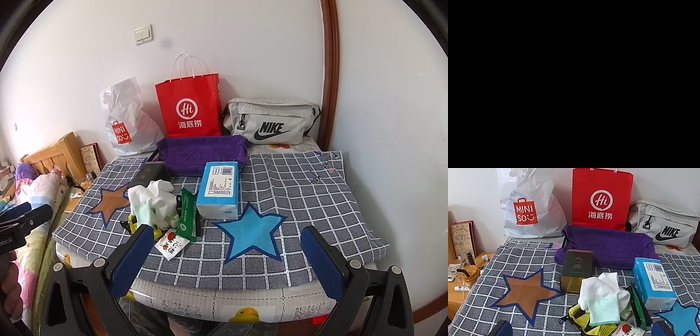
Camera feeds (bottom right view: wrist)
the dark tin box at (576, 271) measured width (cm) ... 7.7
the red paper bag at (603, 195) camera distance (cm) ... 57.3
